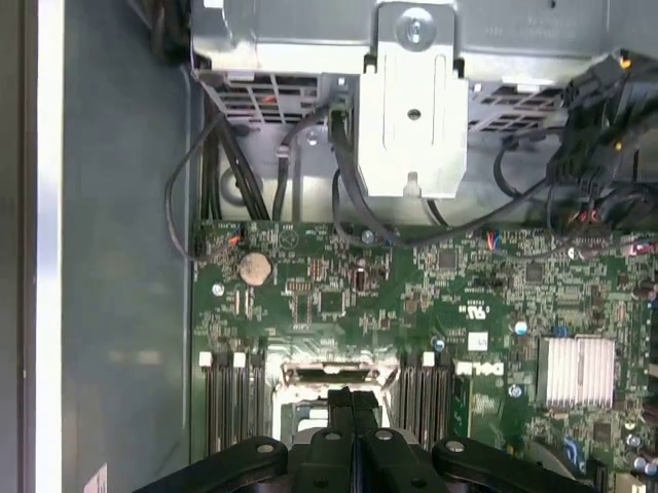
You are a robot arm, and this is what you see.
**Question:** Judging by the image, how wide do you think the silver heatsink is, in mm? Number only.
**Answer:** 47

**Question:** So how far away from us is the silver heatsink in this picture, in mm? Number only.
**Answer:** 262

